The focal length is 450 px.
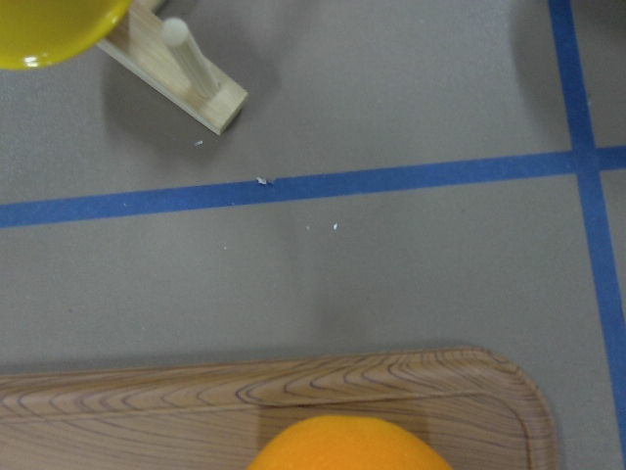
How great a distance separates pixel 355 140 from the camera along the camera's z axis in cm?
19.1

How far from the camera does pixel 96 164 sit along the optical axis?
191 millimetres

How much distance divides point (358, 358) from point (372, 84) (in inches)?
4.47

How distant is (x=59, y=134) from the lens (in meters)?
0.192

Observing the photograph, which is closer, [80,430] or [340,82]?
[80,430]

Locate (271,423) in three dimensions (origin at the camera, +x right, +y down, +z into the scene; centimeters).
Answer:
(-1.5, 6.8, 16.5)

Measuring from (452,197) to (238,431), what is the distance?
0.124 meters

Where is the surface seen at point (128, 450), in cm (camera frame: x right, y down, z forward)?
(-6.7, 7.8, 16.5)

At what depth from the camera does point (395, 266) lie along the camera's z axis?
0.185m

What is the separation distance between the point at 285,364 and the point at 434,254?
0.074 meters

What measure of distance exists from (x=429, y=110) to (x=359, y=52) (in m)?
0.039

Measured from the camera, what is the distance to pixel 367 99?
0.633ft

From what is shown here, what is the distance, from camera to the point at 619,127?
0.192 metres

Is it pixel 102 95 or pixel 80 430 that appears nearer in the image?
pixel 80 430

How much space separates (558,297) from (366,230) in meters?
0.082

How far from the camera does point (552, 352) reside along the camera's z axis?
18.2 centimetres

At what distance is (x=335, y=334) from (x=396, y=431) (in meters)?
0.045

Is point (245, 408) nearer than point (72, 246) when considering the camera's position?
Yes

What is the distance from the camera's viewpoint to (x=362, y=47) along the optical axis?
0.195 m

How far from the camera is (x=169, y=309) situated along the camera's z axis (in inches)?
7.24

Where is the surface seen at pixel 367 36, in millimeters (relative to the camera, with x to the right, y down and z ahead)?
(23, -86, 196)
